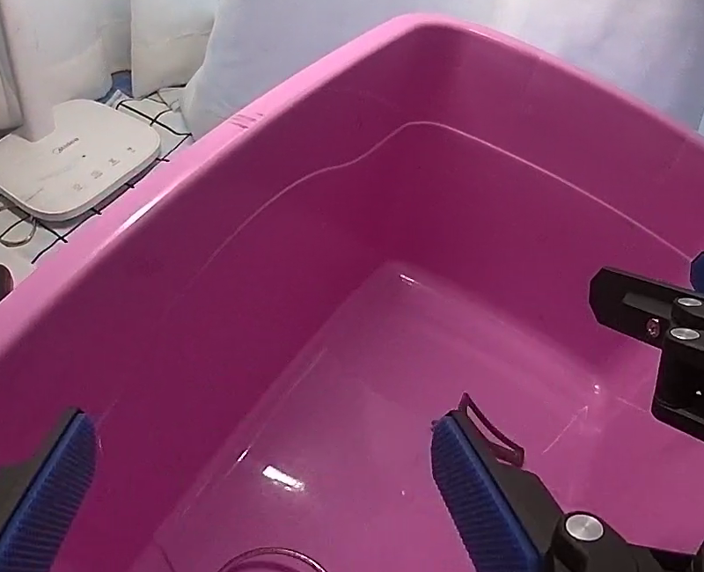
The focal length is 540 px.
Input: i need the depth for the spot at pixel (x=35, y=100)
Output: 390 millimetres
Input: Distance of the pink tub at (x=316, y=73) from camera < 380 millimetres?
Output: yes
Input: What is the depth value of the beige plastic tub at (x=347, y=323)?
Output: I don't see any beige plastic tub in this image.
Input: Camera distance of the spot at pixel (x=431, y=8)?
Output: 364 millimetres
